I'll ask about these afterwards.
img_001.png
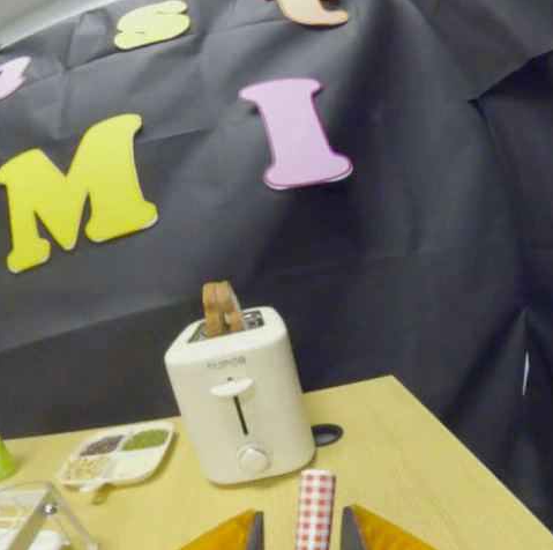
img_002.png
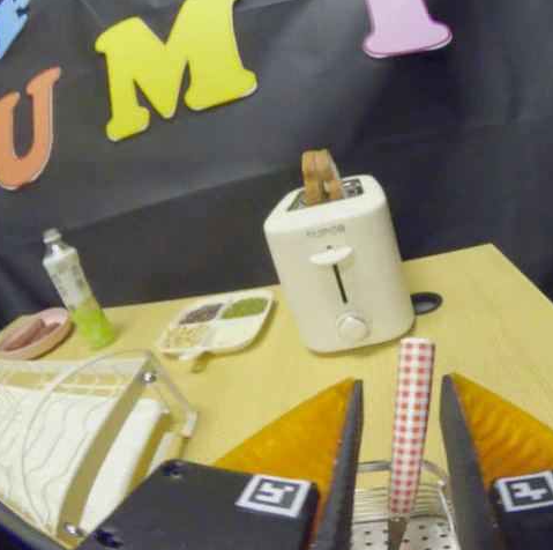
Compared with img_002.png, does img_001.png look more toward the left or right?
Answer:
right
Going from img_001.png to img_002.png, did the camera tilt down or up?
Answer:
down
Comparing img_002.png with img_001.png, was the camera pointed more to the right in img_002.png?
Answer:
no
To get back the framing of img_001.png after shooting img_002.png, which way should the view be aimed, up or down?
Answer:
up
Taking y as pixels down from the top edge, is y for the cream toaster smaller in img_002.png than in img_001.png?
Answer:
yes
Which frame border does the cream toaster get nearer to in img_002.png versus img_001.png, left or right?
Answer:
right
